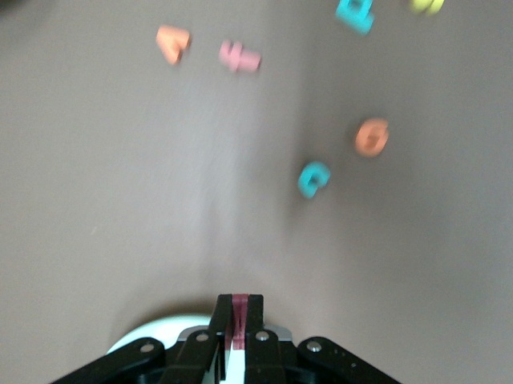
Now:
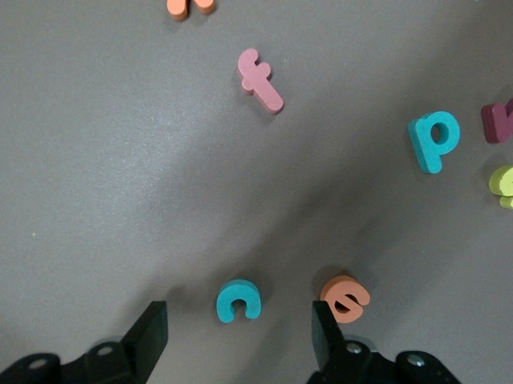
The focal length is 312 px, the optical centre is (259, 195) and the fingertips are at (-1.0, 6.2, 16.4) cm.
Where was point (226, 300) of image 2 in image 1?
[304, 182]
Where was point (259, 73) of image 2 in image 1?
[236, 49]
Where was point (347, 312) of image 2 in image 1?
[378, 139]
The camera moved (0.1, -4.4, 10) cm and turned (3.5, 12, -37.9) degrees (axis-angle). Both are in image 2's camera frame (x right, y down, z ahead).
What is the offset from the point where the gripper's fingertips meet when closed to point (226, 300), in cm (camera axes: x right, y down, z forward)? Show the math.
Same point in image 1: (304, 182)
Lens distortion: small
Without the rotation = (304, 182) rotated by (-3.5, -12, 37.9) degrees = (235, 209)
Disparity in y = 209 - 300 = -91 px
Pixels from centre = 209 - 195 = 14 px
Depth = (focal length × move down - pixels from centre × move ahead) / disparity = (312 × (-4.4) - 14 × 10) / (-91) = (-1372.8 - 140) / (-91) = -1512.8 / (-91) = 16.6 cm
Right of the camera = (x - centre x) × depth / focal length = (226 - 259) × 16.6 / 312 = -1.8 cm
Down from the camera = (y - centre y) × depth / focal length = (300 - 195) × 16.6 / 312 = 5.6 cm
Offset = (right, down, depth) - fingertips = (-1.8, 5.6, 16.6) - (-1.0, 6.2, 16.4) = (-0.8, -0.6, 0.2) cm
If I closed now, would that point be between the fingertips? yes
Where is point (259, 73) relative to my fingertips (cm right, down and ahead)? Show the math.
Same point in image 1: (236, 49)
Lens distortion: small
Without the rotation = (236, 49) rotated by (-3.5, -12, 37.9) degrees = (263, 65)
Disparity in y = 65 - 73 = -8 px, too small to triangulate
Depth ≈ 15.5 cm
Right of the camera = (x - centre x) × depth / focal length = (259 - 259) × 15.5 / 312 = 0.0 cm
Down from the camera = (y - centre y) × depth / focal length = (73 - 195) × 15.5 / 312 = -6.1 cm
Offset = (right, down, depth) - fingertips = (0.0, -6.1, 15.5) - (-1.0, 6.2, 16.4) = (1.0, -12.3, -0.9) cm
If I closed now, would that point be between the fingertips? no
